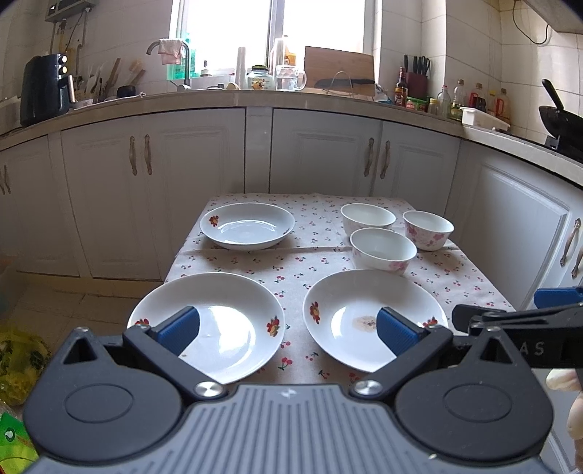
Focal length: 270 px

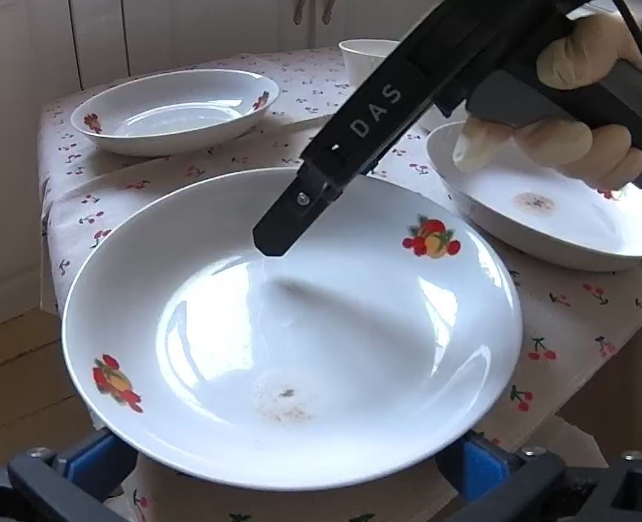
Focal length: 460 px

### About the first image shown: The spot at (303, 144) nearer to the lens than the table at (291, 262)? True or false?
False

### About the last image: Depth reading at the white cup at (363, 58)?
41.4 centimetres

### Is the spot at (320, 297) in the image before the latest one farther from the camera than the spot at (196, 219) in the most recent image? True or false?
True

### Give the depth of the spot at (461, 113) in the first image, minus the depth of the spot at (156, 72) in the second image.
22.0 centimetres

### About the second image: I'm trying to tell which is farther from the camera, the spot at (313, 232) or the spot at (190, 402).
The spot at (313, 232)

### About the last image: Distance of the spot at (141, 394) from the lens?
14.6 centimetres

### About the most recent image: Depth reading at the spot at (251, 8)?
76.0 centimetres

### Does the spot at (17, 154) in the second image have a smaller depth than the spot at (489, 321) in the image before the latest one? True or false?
False

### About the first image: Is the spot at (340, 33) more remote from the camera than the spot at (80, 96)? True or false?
True

